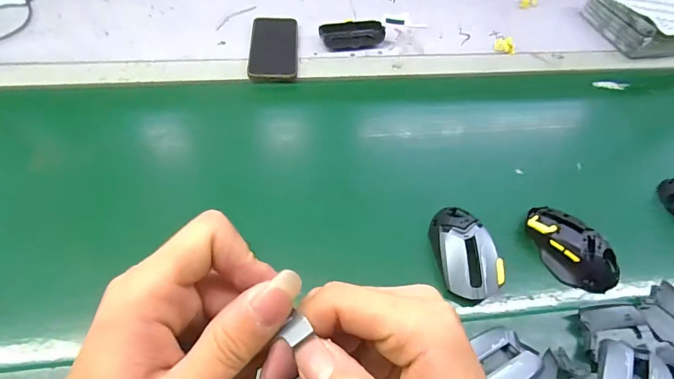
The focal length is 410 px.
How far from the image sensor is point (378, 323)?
0.16 meters

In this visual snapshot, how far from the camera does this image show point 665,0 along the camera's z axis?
737 millimetres

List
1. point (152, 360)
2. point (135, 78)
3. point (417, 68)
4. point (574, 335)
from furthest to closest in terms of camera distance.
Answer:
point (417, 68), point (135, 78), point (574, 335), point (152, 360)

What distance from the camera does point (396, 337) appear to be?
159 millimetres

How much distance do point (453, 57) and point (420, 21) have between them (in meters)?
0.12

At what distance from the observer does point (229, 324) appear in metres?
0.16

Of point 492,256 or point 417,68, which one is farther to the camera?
point 417,68

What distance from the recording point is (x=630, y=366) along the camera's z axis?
38.8 centimetres

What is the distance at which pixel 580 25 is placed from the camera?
0.79 meters

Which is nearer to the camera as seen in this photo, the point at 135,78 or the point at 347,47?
the point at 135,78

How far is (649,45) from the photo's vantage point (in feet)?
2.26

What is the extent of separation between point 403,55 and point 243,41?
0.891 feet

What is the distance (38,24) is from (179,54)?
0.24 meters

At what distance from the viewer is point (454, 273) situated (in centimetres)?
44.8

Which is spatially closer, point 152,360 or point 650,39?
point 152,360

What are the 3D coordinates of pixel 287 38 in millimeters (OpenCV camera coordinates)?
(-84, -253, 692)

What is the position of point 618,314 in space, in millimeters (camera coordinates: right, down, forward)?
(296, 131, 434)

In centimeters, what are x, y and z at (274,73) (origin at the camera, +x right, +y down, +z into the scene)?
(-9.9, -18.1, 64.7)

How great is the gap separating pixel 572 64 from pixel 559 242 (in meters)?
0.40

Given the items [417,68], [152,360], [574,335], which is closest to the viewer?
[152,360]

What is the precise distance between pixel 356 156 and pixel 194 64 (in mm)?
296

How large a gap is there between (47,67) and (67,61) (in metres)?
0.03

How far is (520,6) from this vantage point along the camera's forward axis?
2.685 feet
